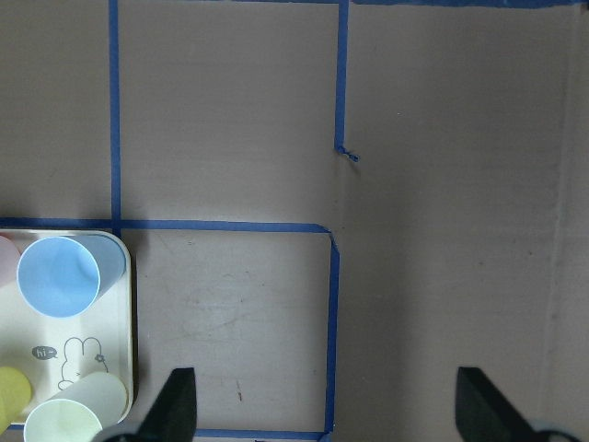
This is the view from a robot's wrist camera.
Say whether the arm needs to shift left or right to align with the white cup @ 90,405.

Left.

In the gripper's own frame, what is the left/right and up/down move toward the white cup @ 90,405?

212 mm to the left, 145 mm down.

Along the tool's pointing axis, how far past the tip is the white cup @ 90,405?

232 mm.

